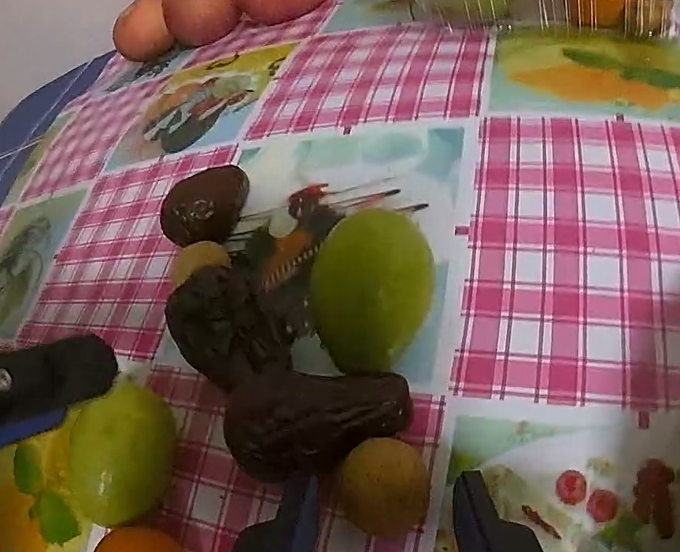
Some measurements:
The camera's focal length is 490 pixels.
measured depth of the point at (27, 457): 190 mm
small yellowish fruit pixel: (384, 484)
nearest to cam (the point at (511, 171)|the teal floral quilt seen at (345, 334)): not in this picture
